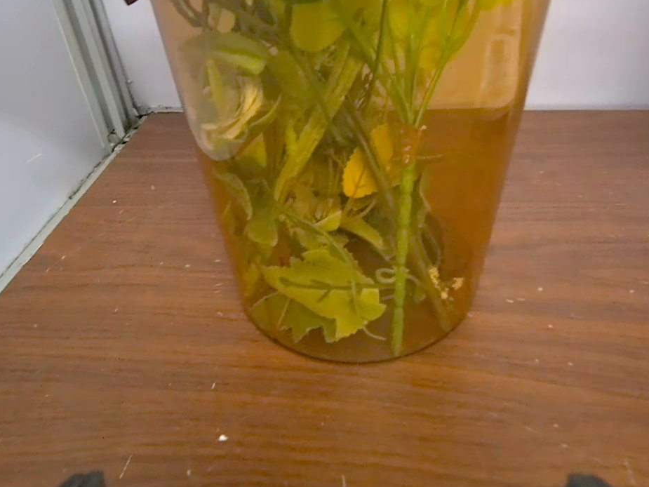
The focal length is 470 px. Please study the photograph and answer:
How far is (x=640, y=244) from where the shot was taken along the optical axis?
11.22 inches

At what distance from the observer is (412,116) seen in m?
0.165

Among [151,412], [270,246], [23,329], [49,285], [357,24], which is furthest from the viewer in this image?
[49,285]

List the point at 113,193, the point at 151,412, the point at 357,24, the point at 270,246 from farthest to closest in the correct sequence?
the point at 113,193
the point at 151,412
the point at 270,246
the point at 357,24

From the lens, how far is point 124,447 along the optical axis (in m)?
0.218

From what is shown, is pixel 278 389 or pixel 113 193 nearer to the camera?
pixel 278 389

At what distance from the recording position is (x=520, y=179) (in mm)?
339

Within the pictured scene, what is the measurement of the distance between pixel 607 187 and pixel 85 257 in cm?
36.2

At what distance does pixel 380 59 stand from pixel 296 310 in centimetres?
12.0

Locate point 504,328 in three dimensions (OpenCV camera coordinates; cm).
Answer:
(9.3, 4.0, 25.0)

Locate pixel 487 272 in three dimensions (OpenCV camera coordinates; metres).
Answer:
(0.095, 0.015, 0.278)

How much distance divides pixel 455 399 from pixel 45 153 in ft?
1.191

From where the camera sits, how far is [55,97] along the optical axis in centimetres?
40.0

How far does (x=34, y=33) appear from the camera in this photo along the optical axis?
0.376 m

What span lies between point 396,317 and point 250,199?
86 millimetres

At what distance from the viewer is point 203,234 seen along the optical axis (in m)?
0.330

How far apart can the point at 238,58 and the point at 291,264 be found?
0.088 metres

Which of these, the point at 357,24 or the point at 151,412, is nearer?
the point at 357,24

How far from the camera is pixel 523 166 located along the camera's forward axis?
1.148ft

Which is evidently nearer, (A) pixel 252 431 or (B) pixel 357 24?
(B) pixel 357 24

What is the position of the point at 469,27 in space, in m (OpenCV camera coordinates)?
(0.047, -0.065, 0.147)

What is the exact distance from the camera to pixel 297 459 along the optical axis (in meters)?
0.209

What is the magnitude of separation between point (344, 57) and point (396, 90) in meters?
0.021
